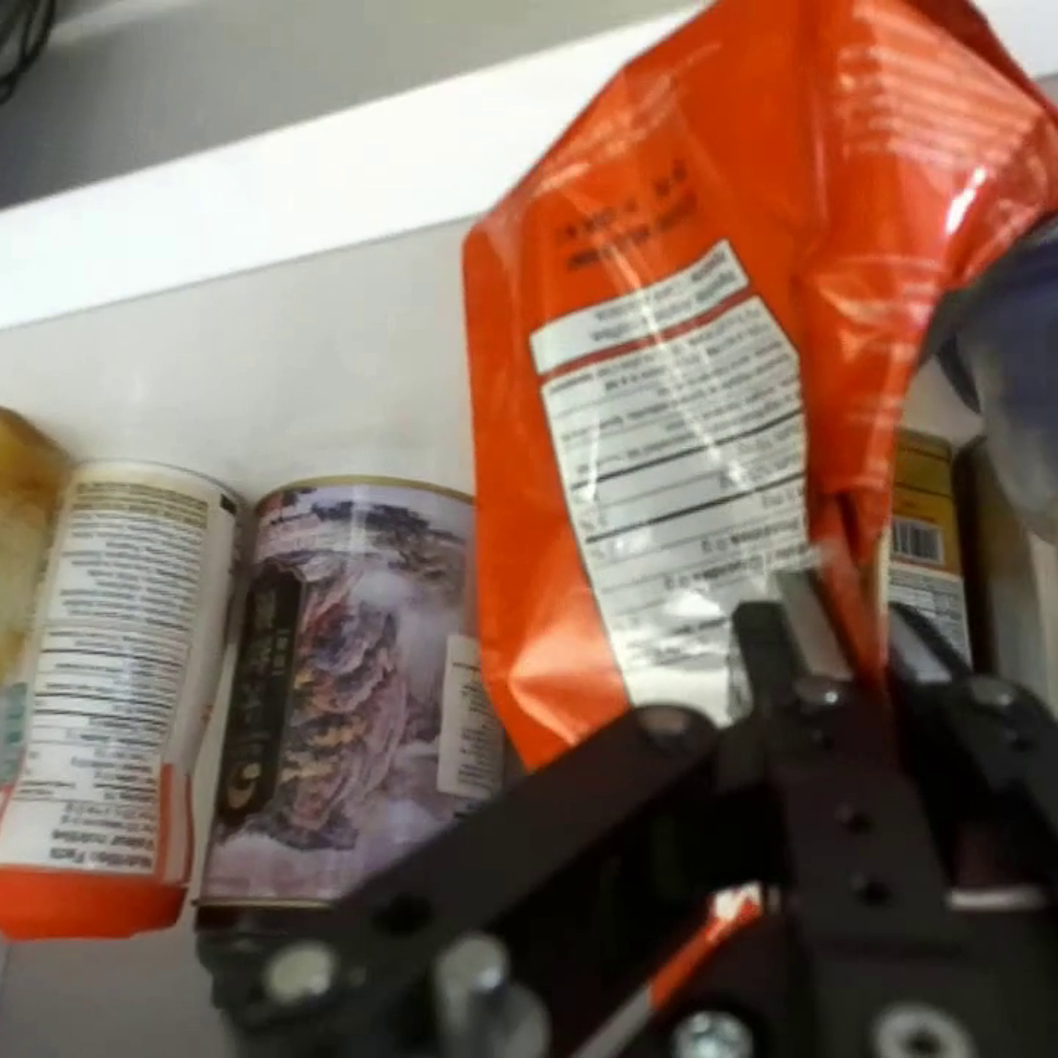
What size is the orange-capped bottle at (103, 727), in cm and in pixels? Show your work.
True size ≈ 14.2 cm
Edges: (67, 937), (149, 465)
Apparent size = √((149 - 67)² + (937 - 465)²) = 479 px
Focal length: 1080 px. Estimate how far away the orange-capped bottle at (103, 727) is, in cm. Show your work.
Depth = focal length · true size / apparent size = 1080 · 14.2 / 479 = 32.0 cm
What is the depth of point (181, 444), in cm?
33.8
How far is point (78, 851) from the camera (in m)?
0.307
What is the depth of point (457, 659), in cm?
35.0
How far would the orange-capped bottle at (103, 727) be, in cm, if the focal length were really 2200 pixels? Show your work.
Depth = focal length · true size / apparent size = 2200 · 14.2 / 479 = 65.2 cm
